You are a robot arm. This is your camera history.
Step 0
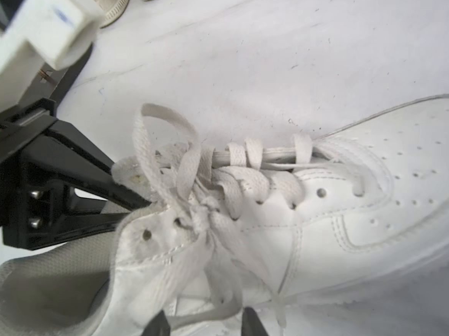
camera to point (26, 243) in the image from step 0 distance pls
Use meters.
0.138
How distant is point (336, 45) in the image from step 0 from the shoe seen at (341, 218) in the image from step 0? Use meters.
0.204
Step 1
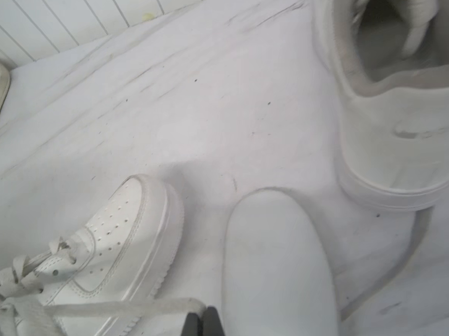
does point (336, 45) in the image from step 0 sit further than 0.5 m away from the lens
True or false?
false
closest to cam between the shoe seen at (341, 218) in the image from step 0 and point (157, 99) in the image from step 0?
shoe seen at (341, 218) in the image from step 0
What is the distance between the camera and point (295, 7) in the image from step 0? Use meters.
0.314
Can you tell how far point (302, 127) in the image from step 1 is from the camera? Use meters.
0.270
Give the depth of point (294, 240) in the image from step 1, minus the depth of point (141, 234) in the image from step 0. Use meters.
0.105
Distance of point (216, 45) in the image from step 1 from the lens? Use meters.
0.377
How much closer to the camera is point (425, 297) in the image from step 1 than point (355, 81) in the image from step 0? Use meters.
0.059
